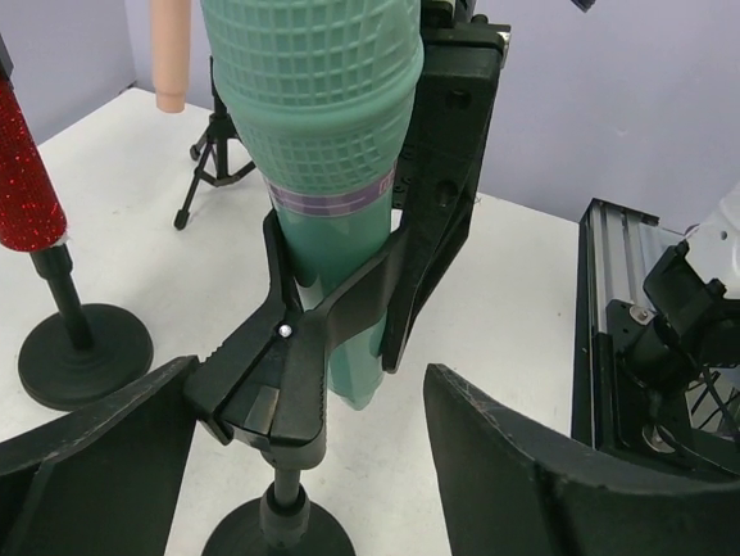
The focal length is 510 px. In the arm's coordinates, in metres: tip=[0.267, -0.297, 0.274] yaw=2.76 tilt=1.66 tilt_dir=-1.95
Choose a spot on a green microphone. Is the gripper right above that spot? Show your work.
Green microphone: at (317, 76)
Going straight down, the gripper lands at: (310, 372)
Error right in the image ≈ -0.007 m
Error up in the image ≈ 0.006 m
Image right, in the arm's axes = (cos(yaw), sin(yaw)) = (cos(2.76), sin(2.76)) = (-0.928, 0.372)
Image up, in the arm's axes = (-sin(yaw), cos(yaw)) = (-0.372, -0.928)
Move = error right × image right + error up × image up = -0.007 × (-0.928, 0.372) + 0.006 × (-0.372, -0.928) = (0.004, -0.008) m
Goal = tip + move = (0.267, -0.297) + (0.004, -0.008) = (0.271, -0.305) m
Length of the move = √(0.004² + (-0.008)²) = 0.009 m
Lined up (within 0.02 m)? 0.009 < 0.02, so yes
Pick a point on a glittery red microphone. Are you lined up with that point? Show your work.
Glittery red microphone: at (86, 352)
Going straight down, the gripper lands at: (310, 372)
Error right in the image ≈ -0.178 m
Error up in the image ≈ 0.183 m
Image right, in the arm's axes = (cos(yaw), sin(yaw)) = (cos(2.76), sin(2.76)) = (-0.928, 0.372)
Image up, in the arm's axes = (-sin(yaw), cos(yaw)) = (-0.372, -0.928)
Move = error right × image right + error up × image up = -0.178 × (-0.928, 0.372) + 0.183 × (-0.372, -0.928) = (0.097, -0.236) m
Goal = tip + move = (0.267, -0.297) + (0.097, -0.236) = (0.364, -0.533) m
Length of the move = √(0.097² + (-0.236)²) = 0.255 m
Lined up (within 0.02 m)? 0.255 ≥ 0.02, so no
